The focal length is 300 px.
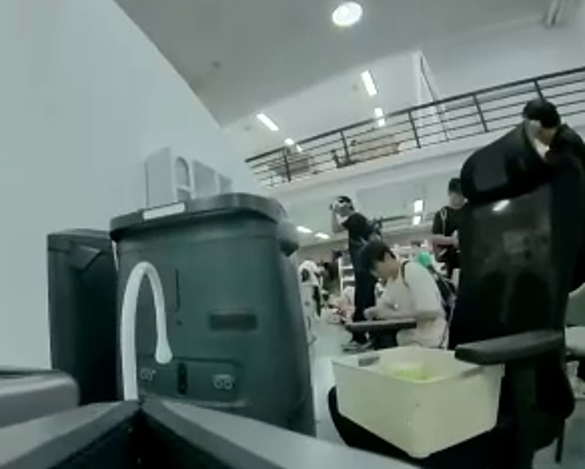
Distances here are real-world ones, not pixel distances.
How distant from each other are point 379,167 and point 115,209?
193.89 inches

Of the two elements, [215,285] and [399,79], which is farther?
[399,79]

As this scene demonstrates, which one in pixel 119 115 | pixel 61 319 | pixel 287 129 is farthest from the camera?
pixel 287 129

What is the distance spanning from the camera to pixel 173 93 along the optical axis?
8.898ft

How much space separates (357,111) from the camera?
6.207 m

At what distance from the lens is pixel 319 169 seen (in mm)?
6353

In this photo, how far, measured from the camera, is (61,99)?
1.410 meters

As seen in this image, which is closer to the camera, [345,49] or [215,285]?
[215,285]

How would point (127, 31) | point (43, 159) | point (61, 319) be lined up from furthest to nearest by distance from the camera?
point (127, 31), point (61, 319), point (43, 159)

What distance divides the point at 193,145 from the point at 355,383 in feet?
8.359

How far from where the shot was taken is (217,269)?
2.463 feet

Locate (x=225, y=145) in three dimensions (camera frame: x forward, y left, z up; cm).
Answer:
(344.4, 72.4, 104.4)

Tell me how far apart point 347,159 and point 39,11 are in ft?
18.905

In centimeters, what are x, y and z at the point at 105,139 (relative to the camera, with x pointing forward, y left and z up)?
(173.9, 121.0, 68.9)

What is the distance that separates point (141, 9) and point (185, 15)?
723 mm

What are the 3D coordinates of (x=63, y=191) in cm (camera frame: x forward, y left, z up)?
(132.3, 122.1, 26.6)

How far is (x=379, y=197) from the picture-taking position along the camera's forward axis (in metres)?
5.932

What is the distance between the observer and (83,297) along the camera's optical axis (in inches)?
35.50

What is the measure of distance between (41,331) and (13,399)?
65.5cm

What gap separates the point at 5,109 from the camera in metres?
0.483

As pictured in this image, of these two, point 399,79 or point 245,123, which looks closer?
point 399,79

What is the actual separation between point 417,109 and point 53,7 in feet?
19.519

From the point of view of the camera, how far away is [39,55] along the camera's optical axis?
1.935 ft
